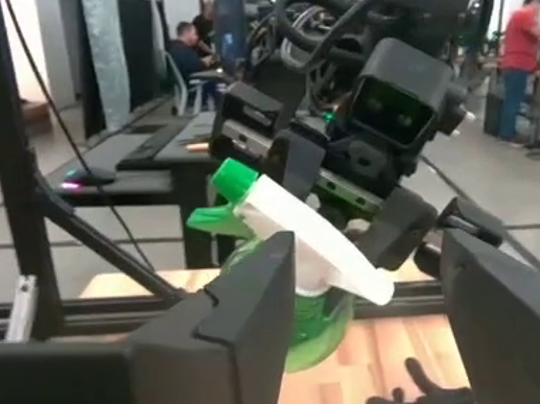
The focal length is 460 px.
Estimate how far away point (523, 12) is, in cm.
477.4
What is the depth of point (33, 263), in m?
0.658
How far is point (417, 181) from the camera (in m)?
4.218
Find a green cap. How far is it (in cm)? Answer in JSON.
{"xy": [236, 177], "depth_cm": 18.3}
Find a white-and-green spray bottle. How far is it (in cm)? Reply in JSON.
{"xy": [265, 211], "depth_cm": 18.3}
